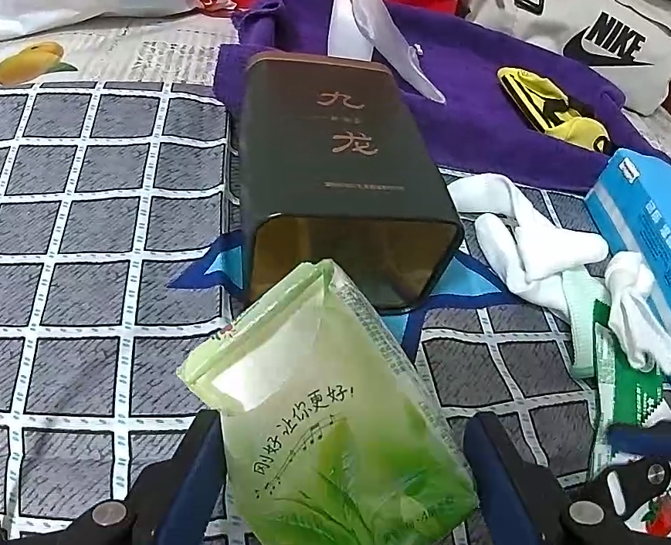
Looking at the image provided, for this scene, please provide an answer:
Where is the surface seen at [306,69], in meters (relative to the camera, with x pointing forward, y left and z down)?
(0.215, 0.014, -0.098)

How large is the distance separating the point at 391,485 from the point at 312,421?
0.91 inches

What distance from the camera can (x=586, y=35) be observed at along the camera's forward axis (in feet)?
1.36

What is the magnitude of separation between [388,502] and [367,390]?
26 mm

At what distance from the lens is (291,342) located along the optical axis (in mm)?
110

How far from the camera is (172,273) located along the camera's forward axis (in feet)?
0.64

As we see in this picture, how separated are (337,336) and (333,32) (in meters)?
0.27

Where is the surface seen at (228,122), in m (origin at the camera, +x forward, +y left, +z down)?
(0.261, 0.062, -0.087)

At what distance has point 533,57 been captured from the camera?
42.3cm

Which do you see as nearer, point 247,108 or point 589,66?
point 247,108

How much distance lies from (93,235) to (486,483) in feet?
0.63

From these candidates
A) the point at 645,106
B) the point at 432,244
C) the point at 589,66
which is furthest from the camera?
the point at 645,106

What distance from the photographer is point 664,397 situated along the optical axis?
0.21 metres

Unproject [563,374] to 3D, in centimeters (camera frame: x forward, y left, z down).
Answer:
(20.8, -11.1, 4.8)

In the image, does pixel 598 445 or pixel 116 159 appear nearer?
pixel 598 445

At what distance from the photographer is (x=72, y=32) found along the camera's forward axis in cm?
32.5

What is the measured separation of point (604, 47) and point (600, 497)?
0.47 metres

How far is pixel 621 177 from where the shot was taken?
0.27 meters

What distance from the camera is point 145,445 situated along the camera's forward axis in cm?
14.7

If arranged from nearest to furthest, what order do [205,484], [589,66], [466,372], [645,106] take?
[205,484] < [466,372] < [589,66] < [645,106]

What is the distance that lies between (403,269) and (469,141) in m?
0.13

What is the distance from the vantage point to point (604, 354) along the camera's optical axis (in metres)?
0.20

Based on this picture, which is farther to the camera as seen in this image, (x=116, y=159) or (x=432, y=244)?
(x=116, y=159)
